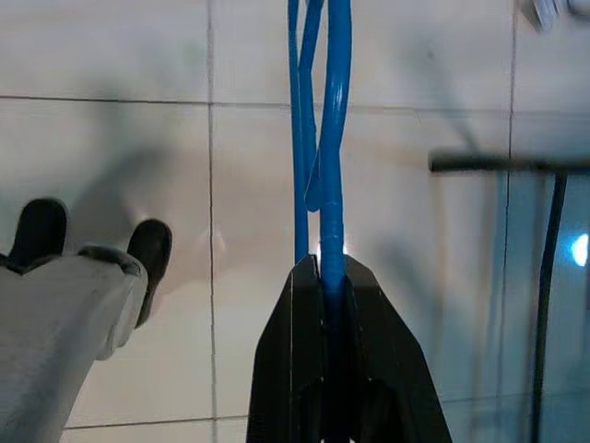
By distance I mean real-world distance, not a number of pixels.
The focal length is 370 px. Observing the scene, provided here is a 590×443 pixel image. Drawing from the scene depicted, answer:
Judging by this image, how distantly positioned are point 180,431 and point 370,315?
2.411 ft

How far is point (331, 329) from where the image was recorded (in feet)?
0.26

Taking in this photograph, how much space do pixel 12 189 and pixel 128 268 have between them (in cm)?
39.2

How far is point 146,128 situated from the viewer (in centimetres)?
63.9

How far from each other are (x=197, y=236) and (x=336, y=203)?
23.70 inches

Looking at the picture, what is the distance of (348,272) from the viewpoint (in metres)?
0.09

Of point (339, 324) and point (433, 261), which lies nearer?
point (339, 324)

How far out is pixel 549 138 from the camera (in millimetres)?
755

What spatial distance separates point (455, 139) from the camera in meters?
0.72

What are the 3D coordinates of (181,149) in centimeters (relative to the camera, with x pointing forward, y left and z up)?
(64.7, 20.4, 12.0)

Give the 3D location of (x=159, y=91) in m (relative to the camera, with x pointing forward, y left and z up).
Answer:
(0.644, 0.241, 0.222)

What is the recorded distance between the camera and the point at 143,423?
662mm

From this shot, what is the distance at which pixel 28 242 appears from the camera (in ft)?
1.85

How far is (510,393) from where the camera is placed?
76.4 cm

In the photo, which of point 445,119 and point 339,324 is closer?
point 339,324

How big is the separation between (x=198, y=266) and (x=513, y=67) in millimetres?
720

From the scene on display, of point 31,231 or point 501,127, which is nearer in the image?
point 31,231
